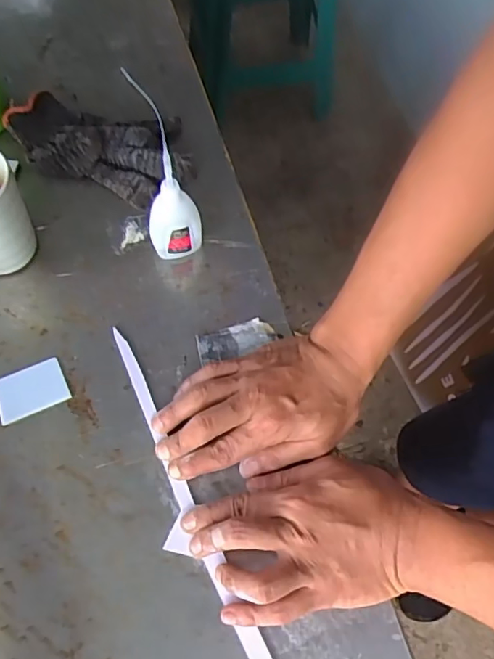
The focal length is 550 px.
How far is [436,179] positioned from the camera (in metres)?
0.343

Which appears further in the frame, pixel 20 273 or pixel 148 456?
pixel 20 273

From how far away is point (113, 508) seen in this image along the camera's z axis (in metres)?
0.392

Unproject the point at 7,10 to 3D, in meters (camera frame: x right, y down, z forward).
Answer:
(-0.301, -0.398, 0.697)

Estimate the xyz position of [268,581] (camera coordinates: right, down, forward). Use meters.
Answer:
(0.013, 0.156, 0.329)

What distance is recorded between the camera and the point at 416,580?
1.113ft

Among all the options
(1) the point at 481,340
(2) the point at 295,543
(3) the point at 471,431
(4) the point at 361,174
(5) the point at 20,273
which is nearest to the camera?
(2) the point at 295,543

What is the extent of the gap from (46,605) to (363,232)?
3.982 feet

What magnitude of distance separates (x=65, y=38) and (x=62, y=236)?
26.0cm

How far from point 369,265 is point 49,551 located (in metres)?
0.303

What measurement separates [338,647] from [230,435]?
6.21 inches

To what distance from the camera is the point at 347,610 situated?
1.188ft

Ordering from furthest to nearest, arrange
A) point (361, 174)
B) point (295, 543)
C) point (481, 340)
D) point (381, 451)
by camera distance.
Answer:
point (361, 174) → point (381, 451) → point (481, 340) → point (295, 543)

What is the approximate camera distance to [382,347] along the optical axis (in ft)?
1.313

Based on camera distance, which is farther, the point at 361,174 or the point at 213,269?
the point at 361,174

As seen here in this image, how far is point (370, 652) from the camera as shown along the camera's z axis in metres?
0.356

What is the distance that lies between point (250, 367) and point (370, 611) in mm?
188

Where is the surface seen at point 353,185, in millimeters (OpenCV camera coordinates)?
(283, -382, 1485)

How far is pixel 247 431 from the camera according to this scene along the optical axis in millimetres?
388

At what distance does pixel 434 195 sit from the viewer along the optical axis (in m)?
0.349

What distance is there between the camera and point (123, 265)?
49.3 centimetres

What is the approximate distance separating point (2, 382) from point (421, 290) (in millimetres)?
332

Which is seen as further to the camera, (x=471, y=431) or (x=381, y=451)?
(x=381, y=451)
